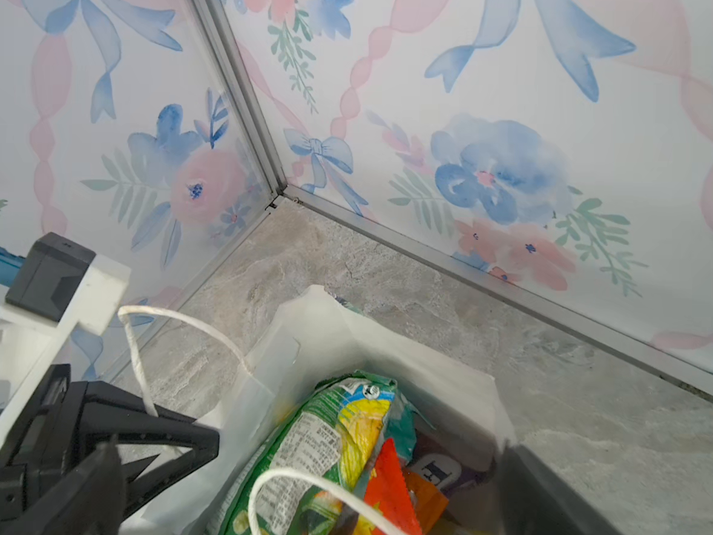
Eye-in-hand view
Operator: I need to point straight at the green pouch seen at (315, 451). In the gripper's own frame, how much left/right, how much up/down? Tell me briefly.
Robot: Move 0.4cm right and 14.8cm down.
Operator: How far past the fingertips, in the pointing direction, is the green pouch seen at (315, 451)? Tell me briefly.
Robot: It's 11.6cm.
